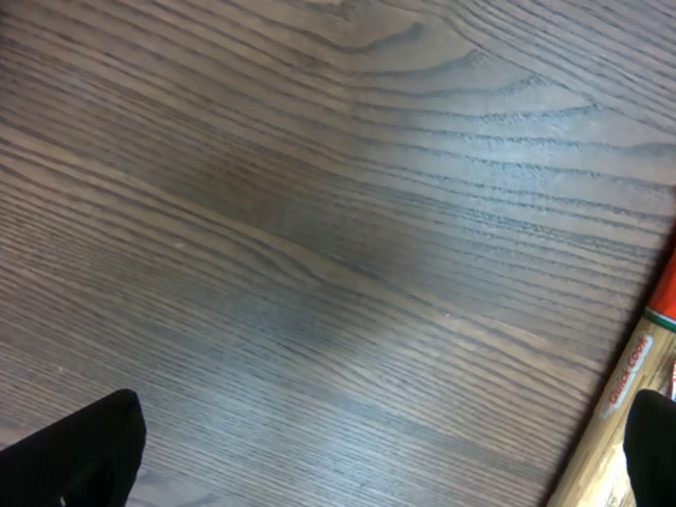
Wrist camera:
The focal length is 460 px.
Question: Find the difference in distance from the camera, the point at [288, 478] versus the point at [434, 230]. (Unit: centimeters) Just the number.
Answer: 3.9

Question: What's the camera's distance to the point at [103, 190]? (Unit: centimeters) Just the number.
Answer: 24.4

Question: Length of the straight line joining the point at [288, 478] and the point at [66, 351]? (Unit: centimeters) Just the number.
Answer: 14.4

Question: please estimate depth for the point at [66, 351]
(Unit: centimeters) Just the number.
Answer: 26.6

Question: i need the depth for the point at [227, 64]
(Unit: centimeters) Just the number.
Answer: 22.5

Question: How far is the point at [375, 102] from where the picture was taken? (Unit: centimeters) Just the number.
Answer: 22.2

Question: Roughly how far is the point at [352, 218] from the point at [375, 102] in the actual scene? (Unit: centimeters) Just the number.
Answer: 5.9

